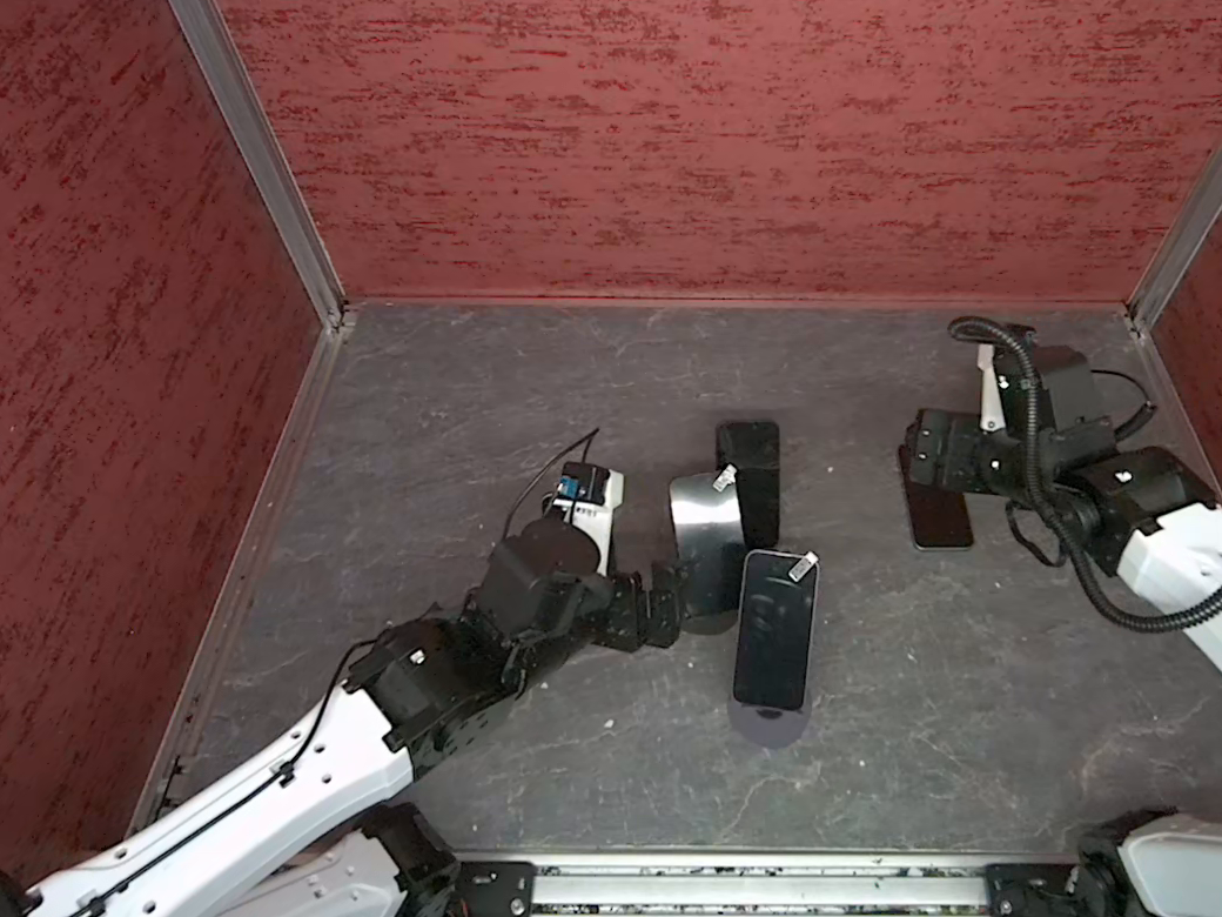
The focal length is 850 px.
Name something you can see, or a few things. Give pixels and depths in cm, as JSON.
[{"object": "purple phone stand", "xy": [771, 725], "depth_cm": 86.0}, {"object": "silver-backed phone on black stand", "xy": [706, 520], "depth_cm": 89.1}, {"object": "black phone on rear stand", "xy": [754, 450], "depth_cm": 93.8}]
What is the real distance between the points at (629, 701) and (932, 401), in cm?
55.0
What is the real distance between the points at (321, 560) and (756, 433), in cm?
52.0
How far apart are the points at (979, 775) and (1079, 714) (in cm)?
13.0
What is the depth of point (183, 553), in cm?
93.5
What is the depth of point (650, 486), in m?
0.879
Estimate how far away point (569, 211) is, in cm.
113.6
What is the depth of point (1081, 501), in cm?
56.3
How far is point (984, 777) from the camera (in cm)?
83.3
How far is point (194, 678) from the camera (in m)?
0.940
